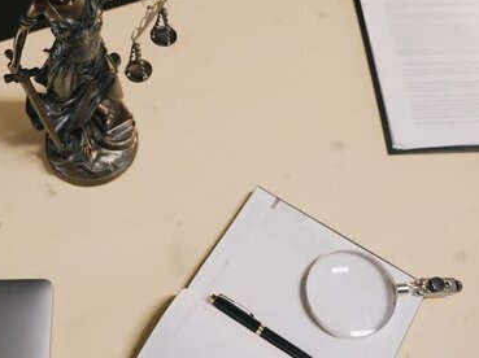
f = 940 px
Planning a pinch grasp on the magnifying glass seen at (361, 293): how wide is it?
(A) 98 mm
(B) 44 mm
(C) 65 mm
(A)
Which is farther away in this picture, the black clipboard seen at (378, 84) or the bronze lady justice statue seen at (77, 73)?
(A) the bronze lady justice statue
(B) the black clipboard
(B)
Please tell me how long the magnifying glass seen at (361, 293) is.
(A) 182 mm
(B) 380 mm
(C) 791 mm
(D) 88 mm
(A)
Which one is farther, camera-wise: the printed document on clipboard seen at (451, 57) or the magnifying glass seen at (361, 293)?
(A) the printed document on clipboard
(B) the magnifying glass
(A)
Say the depth of the sword seen at (31, 97).
(A) 1771 mm
(B) 588 mm
(C) 1021 mm
(D) 3074 mm
(C)
